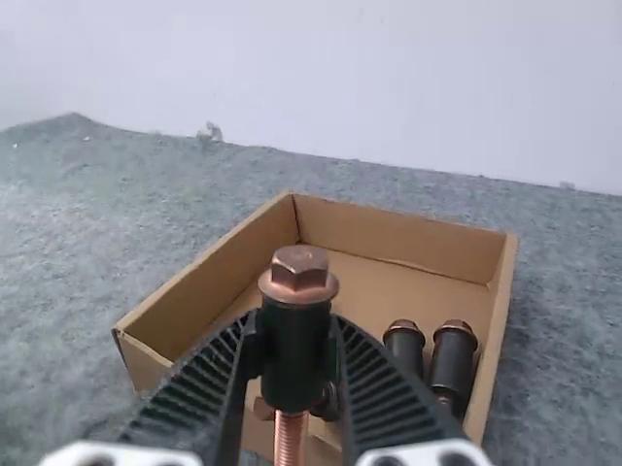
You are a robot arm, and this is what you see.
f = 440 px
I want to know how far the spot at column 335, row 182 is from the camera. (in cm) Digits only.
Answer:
39.9
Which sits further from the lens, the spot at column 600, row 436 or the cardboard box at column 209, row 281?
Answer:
cardboard box at column 209, row 281
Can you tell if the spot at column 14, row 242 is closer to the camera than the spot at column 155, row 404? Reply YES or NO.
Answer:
NO.
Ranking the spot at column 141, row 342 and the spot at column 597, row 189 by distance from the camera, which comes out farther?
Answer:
spot at column 597, row 189
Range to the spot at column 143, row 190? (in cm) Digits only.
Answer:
41.2
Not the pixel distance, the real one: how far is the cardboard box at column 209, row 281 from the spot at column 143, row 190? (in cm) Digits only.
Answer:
21.8
